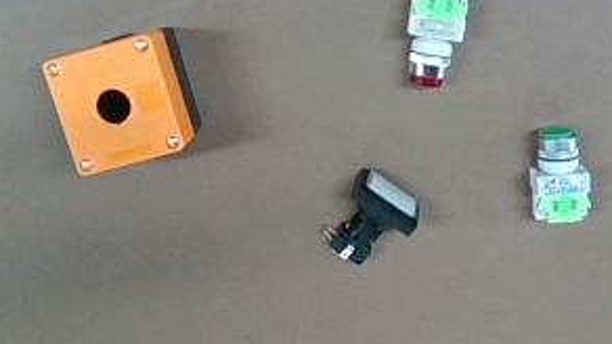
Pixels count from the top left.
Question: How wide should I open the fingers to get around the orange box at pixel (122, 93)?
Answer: Probably around 8.4 cm.

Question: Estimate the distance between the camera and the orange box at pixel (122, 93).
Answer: It's about 50.8 cm away.

